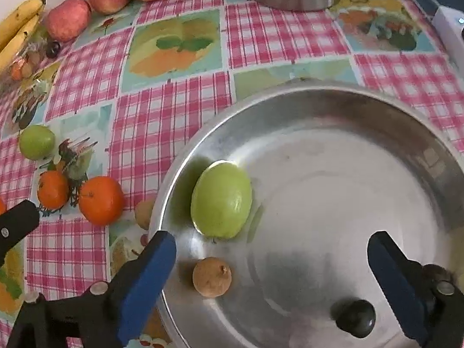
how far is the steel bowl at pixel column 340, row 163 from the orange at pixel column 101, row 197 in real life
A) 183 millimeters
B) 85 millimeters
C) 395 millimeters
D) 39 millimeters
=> A)
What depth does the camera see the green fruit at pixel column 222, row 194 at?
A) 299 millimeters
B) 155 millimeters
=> B)
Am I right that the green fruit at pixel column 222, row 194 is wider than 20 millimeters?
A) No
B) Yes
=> B)
